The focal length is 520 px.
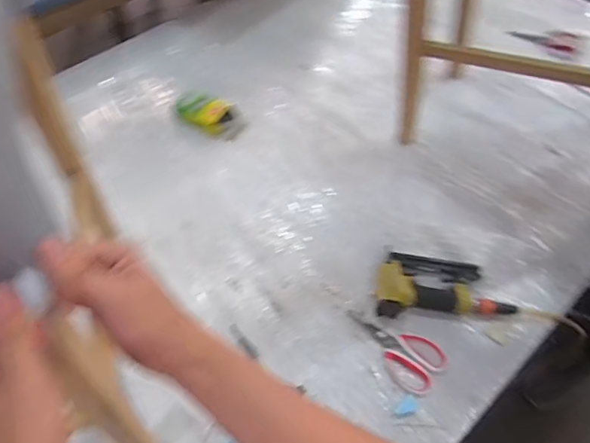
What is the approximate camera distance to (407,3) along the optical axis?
97.3 cm

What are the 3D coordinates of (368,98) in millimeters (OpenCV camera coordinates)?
(171, -289, 1230)

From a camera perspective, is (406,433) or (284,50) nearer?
(406,433)

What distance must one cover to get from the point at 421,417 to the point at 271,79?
845 mm

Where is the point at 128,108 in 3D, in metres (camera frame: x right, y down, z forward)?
(-0.395, -0.268, 1.232)

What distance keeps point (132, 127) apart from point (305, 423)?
0.962 m

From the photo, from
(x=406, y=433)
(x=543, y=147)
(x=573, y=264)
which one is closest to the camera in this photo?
(x=406, y=433)

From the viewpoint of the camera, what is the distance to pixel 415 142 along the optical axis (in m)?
1.184

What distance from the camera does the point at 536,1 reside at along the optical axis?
1.362 metres

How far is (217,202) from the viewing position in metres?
1.082

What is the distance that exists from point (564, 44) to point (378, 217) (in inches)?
30.89

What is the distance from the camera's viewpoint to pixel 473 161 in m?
1.202

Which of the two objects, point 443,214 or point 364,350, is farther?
point 443,214

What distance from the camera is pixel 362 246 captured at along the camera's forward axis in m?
1.039

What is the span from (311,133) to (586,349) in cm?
110.3

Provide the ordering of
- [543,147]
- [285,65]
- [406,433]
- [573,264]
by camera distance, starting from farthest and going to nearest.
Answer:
[285,65], [543,147], [573,264], [406,433]

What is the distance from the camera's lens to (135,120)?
1196 mm

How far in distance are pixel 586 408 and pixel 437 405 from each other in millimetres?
883

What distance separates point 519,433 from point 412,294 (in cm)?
74.9

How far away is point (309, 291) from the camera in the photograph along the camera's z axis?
0.974m

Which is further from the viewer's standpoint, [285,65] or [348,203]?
[285,65]

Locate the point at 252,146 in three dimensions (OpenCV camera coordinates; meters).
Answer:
(-0.094, -0.165, 1.148)

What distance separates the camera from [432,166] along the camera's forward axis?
45.29 inches
